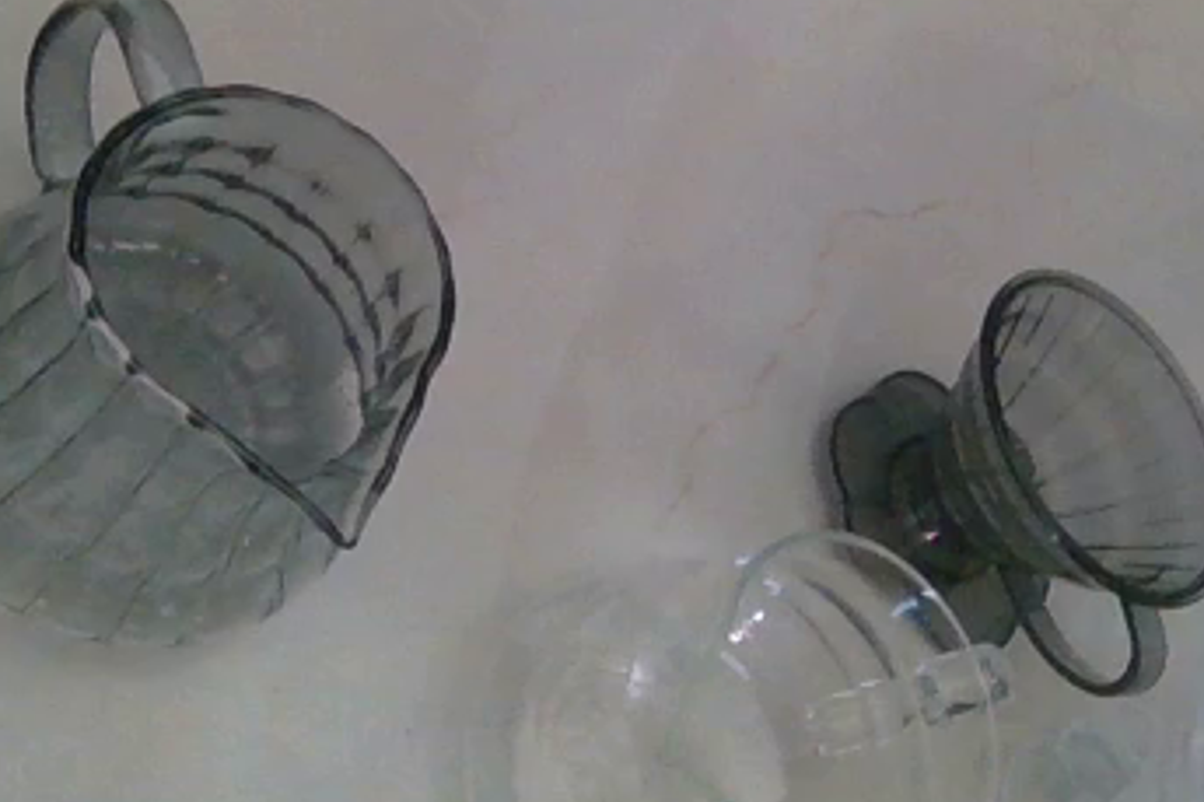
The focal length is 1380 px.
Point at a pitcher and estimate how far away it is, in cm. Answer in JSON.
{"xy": [92, 358], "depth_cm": 24.5}
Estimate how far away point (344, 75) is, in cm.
41.7
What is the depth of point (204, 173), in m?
0.302
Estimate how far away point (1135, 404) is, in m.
0.447
